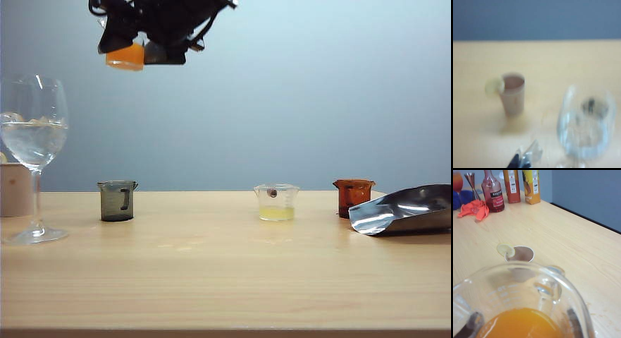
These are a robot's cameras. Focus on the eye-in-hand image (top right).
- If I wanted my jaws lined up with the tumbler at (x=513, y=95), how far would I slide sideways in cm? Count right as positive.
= -5.1
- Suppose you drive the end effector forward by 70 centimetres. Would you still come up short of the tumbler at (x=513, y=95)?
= No
